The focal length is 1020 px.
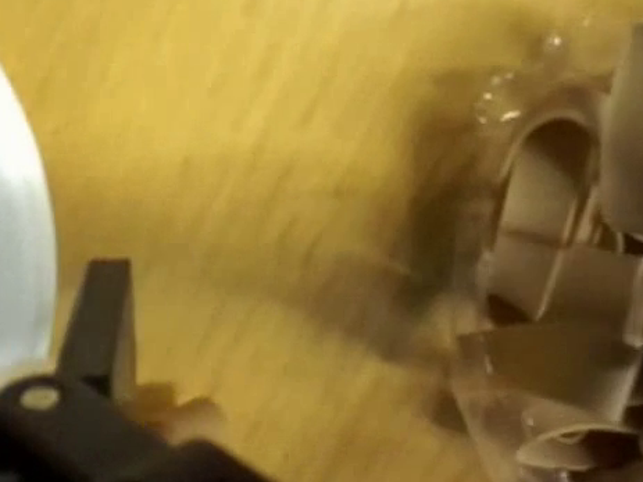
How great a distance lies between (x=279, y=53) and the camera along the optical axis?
20.0 centimetres

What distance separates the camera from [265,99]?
0.667 feet

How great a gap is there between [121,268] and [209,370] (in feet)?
0.262

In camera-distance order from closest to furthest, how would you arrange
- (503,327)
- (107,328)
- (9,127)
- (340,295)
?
(107,328) → (9,127) → (503,327) → (340,295)

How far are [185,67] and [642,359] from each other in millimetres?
100

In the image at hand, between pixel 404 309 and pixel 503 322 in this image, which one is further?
pixel 404 309

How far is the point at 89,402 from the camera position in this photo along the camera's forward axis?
0.377 ft

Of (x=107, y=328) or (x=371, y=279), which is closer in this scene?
(x=107, y=328)

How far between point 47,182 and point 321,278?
6.4 centimetres

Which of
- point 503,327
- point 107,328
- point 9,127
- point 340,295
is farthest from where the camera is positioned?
point 340,295

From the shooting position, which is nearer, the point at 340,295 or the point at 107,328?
the point at 107,328

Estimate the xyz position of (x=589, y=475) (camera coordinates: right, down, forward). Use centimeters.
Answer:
(5.2, 4.6, 21.0)

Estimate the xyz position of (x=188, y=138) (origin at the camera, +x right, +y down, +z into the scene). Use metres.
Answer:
(-0.027, -0.021, 0.202)

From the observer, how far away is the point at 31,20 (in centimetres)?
18.2

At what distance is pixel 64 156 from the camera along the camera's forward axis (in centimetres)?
19.5

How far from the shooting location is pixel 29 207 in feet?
0.625

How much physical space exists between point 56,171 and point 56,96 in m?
0.015

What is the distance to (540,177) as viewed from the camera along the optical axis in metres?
0.197

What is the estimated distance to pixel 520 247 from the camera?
201mm

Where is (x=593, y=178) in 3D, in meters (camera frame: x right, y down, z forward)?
(0.049, -0.012, 0.190)

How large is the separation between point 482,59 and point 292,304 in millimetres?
67

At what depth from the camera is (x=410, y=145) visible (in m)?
0.218

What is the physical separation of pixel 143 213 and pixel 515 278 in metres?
0.075
